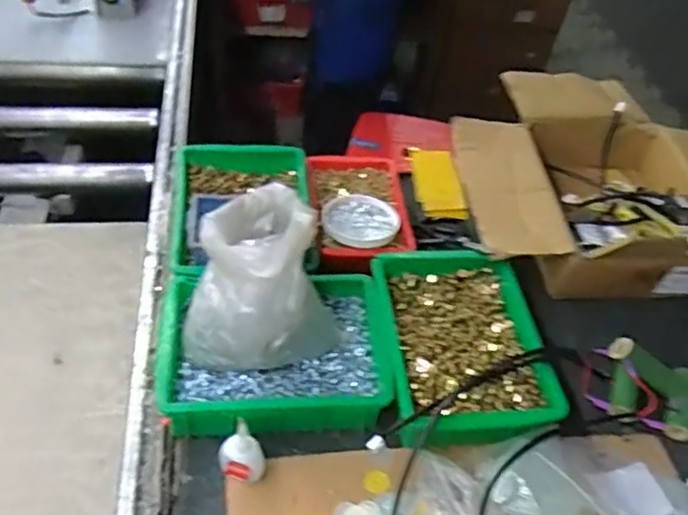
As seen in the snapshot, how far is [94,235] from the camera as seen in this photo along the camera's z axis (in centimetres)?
86.9

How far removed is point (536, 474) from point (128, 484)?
42.2cm

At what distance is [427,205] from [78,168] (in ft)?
1.786

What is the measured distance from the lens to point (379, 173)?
0.942 meters

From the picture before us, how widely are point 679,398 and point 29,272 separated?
81.5 centimetres

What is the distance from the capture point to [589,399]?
0.757 meters

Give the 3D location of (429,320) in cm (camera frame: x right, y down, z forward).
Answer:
(10.4, 7.6, 77.5)

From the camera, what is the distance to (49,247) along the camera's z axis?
0.846 meters

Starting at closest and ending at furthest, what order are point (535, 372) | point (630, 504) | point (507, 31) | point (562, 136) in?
point (630, 504), point (535, 372), point (562, 136), point (507, 31)

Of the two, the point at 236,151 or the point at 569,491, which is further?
the point at 236,151

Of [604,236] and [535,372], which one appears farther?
[604,236]

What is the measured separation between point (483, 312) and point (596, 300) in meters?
0.205

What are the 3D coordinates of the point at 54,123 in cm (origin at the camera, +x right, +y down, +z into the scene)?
(-47.9, -22.2, 105.7)

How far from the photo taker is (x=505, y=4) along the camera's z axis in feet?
6.421

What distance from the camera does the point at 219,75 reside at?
2092mm

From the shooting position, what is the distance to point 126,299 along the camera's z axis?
812mm

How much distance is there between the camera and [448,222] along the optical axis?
937 millimetres

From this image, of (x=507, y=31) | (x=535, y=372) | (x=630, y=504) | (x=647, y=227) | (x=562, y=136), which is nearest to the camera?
(x=630, y=504)

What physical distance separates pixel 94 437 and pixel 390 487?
0.323 m

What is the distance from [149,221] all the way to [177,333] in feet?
0.858

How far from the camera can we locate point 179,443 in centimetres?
68.1

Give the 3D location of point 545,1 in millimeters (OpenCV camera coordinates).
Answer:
(634, -807, 2010)
